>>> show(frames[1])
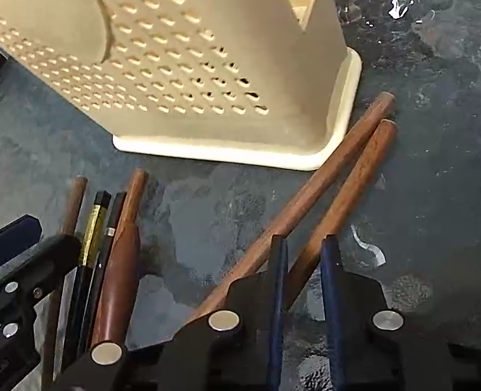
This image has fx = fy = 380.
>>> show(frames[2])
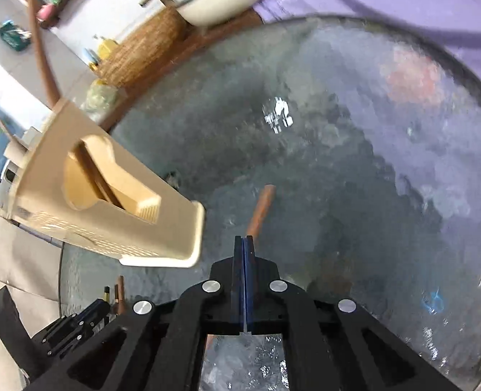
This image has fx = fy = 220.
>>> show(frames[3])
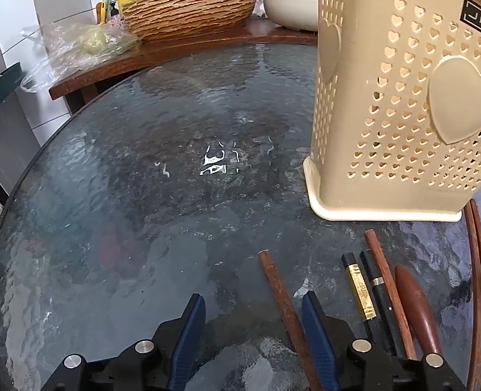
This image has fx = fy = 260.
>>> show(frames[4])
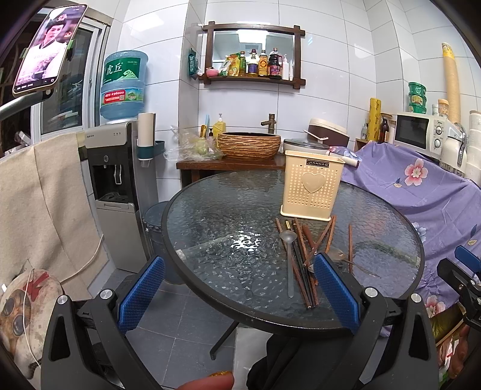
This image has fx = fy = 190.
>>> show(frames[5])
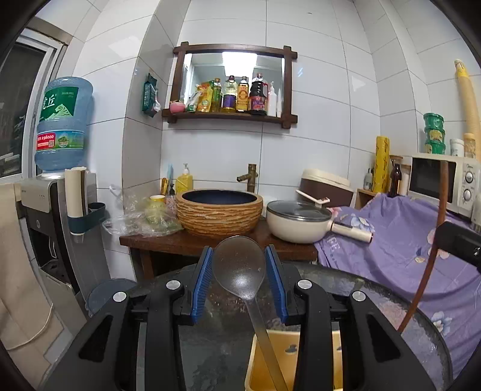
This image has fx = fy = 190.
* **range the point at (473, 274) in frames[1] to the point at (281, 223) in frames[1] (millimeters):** 69
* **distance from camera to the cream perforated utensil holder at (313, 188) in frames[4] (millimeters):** 403
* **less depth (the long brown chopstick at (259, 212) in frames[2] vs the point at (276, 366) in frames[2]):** point at (276, 366) in frames[2]
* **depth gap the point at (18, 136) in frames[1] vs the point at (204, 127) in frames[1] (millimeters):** 140
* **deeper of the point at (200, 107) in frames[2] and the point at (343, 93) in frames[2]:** point at (200, 107) in frames[2]
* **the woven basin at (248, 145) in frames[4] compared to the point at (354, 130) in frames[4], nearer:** woven basin at (248, 145) in frames[4]
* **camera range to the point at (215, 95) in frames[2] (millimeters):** 302
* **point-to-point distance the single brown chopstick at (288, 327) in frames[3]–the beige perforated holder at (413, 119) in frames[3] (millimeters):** 119
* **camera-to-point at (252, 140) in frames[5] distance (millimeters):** 1004
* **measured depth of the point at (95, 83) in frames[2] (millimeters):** 715
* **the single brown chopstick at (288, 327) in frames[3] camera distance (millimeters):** 113
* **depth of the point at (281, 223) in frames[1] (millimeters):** 137
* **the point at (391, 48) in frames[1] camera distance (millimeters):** 154
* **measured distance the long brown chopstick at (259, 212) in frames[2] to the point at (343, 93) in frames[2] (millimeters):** 144
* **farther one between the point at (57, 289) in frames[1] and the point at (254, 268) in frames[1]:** point at (57, 289) in frames[1]
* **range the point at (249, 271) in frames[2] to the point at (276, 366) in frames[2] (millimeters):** 92
